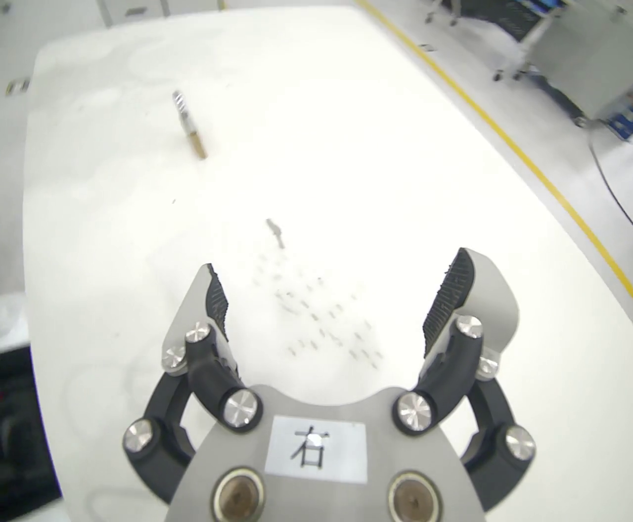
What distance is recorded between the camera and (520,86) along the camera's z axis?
84.82 inches

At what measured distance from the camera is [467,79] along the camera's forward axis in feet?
6.640

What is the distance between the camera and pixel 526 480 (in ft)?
0.583

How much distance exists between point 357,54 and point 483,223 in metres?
0.367

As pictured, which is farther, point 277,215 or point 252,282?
point 277,215

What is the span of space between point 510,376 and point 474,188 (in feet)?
0.741

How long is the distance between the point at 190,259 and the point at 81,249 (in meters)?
0.112

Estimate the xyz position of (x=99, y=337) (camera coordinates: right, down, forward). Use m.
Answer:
(-0.191, 0.077, 0.186)

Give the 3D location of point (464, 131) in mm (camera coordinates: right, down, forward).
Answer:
(223, -182, 356)

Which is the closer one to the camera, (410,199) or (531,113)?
(410,199)

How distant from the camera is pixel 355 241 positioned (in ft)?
0.822

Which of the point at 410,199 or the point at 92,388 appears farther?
the point at 410,199

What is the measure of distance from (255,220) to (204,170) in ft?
0.300

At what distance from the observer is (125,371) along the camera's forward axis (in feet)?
0.587

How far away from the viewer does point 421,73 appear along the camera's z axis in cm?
40.8

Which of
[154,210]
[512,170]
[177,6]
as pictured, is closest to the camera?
[154,210]

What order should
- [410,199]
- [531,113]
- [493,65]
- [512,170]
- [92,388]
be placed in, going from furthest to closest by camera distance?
[493,65], [531,113], [512,170], [410,199], [92,388]

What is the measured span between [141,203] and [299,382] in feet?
0.790

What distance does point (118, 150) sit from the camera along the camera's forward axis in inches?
10.37

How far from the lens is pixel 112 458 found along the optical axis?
0.506 feet

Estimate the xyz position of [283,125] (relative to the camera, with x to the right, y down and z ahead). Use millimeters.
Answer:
(-49, -164, 309)

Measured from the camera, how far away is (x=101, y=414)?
16.5cm

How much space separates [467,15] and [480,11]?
647 millimetres
